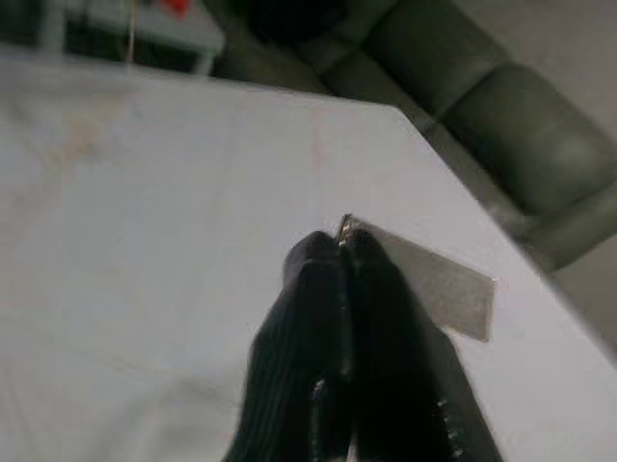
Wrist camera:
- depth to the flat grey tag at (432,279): 0.114 m.
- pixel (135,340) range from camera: 0.227 m.
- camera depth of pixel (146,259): 0.261 m.
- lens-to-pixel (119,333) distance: 0.224 m.
